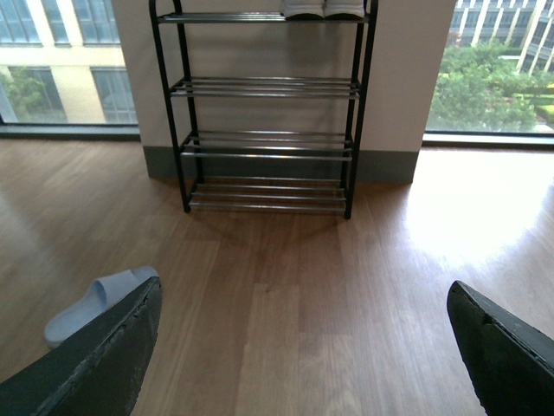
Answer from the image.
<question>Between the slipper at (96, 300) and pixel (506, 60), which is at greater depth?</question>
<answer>pixel (506, 60)</answer>
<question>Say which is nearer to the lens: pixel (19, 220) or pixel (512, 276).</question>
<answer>pixel (512, 276)</answer>
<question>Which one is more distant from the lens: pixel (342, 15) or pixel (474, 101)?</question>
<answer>pixel (474, 101)</answer>
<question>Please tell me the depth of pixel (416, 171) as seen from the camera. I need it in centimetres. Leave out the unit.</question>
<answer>131.9</answer>
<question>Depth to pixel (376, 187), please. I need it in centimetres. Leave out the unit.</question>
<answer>120.5</answer>
